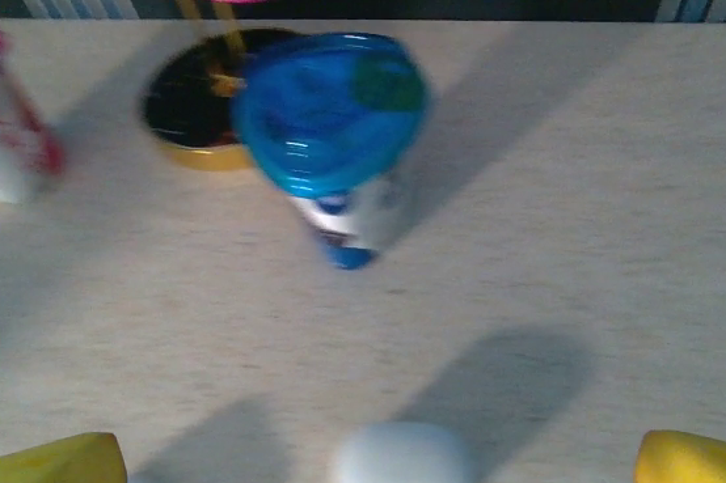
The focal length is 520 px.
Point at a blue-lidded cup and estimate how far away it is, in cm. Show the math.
Location: (332, 104)
Opposite edges: (278, 185), (420, 75)
Span in the image = sqrt((420 - 278)**2 + (185 - 75)**2) = 180 px
Real span ~ 8.6 cm
Distance = focal length * real span / span in the image = 520 * 8.6 / 180 = 24.8 cm
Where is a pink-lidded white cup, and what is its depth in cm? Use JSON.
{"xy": [5, 156], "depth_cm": 34.9}
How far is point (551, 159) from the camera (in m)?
0.345
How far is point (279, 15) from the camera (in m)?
0.487
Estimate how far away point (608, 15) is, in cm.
42.3
